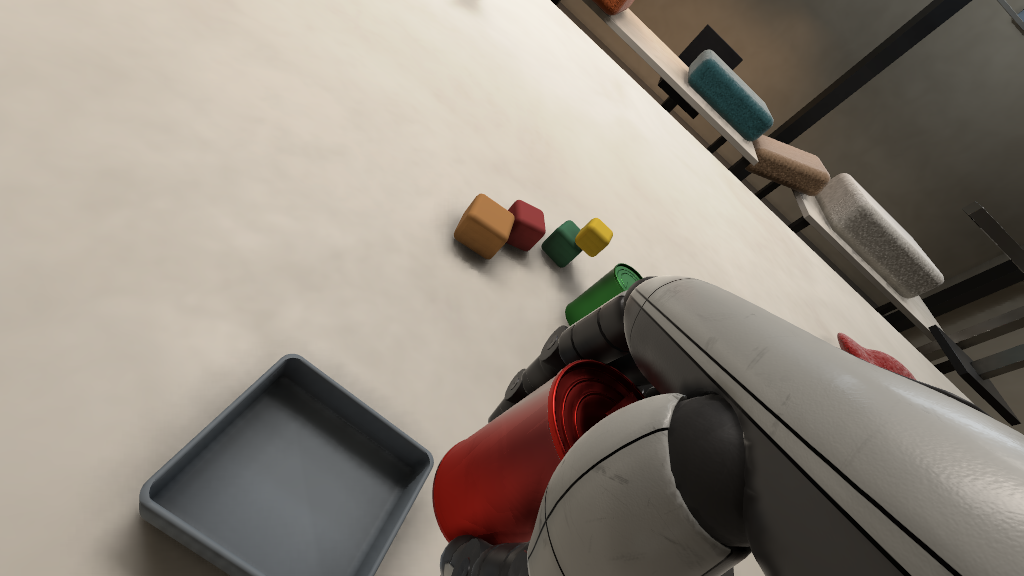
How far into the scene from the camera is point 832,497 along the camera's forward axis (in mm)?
68

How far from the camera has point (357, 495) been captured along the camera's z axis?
0.325m

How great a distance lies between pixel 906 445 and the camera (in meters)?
0.066

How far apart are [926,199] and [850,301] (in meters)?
5.314

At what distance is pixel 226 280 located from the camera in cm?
36.2

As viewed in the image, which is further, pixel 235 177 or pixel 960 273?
pixel 960 273

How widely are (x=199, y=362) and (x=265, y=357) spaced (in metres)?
0.043

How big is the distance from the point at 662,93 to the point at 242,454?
246.09 inches

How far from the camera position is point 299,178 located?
46.6cm

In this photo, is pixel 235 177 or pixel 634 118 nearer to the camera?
pixel 235 177

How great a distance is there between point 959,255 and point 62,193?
7937 millimetres

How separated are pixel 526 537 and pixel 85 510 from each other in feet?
0.852

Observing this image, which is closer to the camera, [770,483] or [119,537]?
[770,483]

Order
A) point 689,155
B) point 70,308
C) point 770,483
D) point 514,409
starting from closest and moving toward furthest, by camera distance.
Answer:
point 770,483
point 514,409
point 70,308
point 689,155

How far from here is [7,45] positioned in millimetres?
367

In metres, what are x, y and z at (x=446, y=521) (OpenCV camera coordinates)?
(-0.031, 0.110, 0.203)

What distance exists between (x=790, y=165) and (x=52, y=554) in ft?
12.838

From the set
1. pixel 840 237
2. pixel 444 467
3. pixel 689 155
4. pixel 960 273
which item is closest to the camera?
pixel 444 467

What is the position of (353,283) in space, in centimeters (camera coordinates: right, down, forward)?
(-15.9, -0.5, 43.1)

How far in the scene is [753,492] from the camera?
0.081 metres

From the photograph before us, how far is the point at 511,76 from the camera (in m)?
0.973

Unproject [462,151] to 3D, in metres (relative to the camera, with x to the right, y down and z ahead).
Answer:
(-0.078, -0.216, 0.682)

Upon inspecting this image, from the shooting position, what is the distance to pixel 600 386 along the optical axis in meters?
0.183
